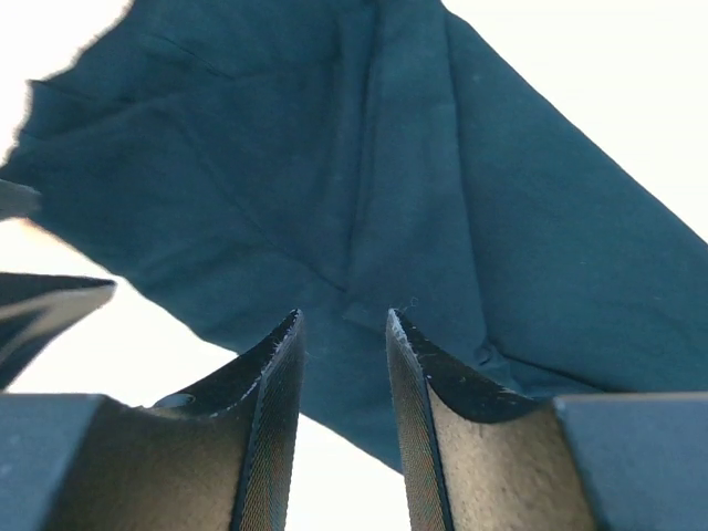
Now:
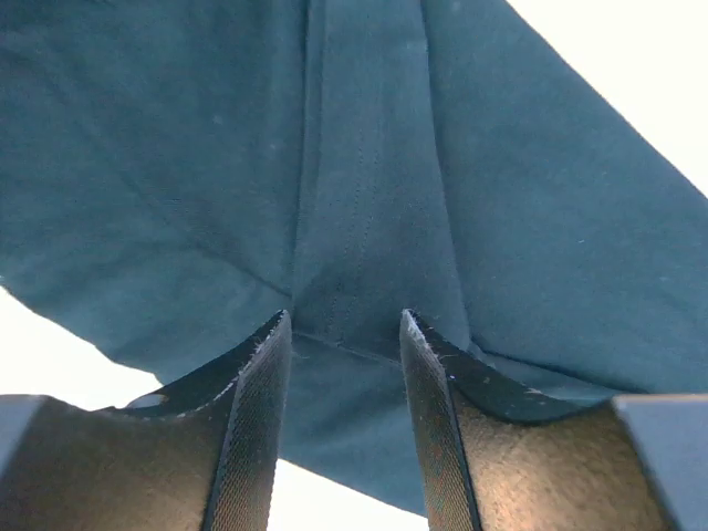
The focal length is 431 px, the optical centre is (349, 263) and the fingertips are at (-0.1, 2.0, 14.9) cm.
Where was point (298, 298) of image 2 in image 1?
[350, 294]
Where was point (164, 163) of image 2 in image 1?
[257, 187]
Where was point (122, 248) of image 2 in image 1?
[221, 249]
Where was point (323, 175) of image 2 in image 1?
[373, 199]
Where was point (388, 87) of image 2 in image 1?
[425, 136]
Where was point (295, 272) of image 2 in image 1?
[349, 274]
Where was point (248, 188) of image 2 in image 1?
[317, 207]
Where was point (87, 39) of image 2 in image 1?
[208, 101]
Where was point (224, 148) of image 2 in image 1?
[300, 178]
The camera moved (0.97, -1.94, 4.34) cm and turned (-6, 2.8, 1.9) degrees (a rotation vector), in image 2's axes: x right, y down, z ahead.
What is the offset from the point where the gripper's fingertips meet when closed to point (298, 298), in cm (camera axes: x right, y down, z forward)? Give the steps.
Match in image 1: (350, 294)
Lens distortion: small
Corrected for the turn = (350, 294) rotated by (6, -2.8, -1.9) degrees = (329, 249)
Disparity in y = 249 − 298 = -49 px
Pixels from centre = 249 − 263 = -14 px
Depth = (focal length × move down − pixels from centre × move ahead) / disparity = (431 × (-1.94) − (-14) × 4.34) / (-49) = (-836.14 − (-60.76)) / (-49) = -775.38 / (-49) = 15.8 cm
Right of the camera = (x − centre x) × depth / focal length = (298 − 349) × 15.8 / 431 = -1.9 cm
Down from the camera = (y − centre y) × depth / focal length = (298 − 263) × 15.8 / 431 = 1.3 cm
From the fingertips = (right, down, depth) − fingertips = (-1.9, 1.3, 15.8) − (-0.1, 2.0, 14.9) = (-1.8, -0.7, 0.9) cm
Between the fingers? maybe
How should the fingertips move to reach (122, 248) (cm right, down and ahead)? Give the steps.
Match in image 1: (221, 249)
Lens distortion: small
Corrected for the turn = (221, 249) rotated by (6, -2.8, -1.9) degrees = (195, 208)
Disparity in x = 195 − 122 = 73 px
Pixels from centre = 195 − 349 = -154 px
Depth = (focal length × move right − pixels from centre × move ahead) / disparity = (431 × 0.97 − (-154) × 4.34) / 73 = (418.07 − (-668.36)) / 73 = 1086.43 / 73 = 14.9 cm
Right of the camera = (x − centre x) × depth / focal length = (122 − 349) × 14.9 / 431 = -7.8 cm
Down from the camera = (y − centre y) × depth / focal length = (248 − 263) × 14.9 / 431 = -0.5 cm
From the fingertips = (right, down, depth) − fingertips = (-7.8, -0.5, 14.9) − (-0.1, 2.0, 14.9) = (-7.7, -2.5, 0.0) cm
Between the fingers? no
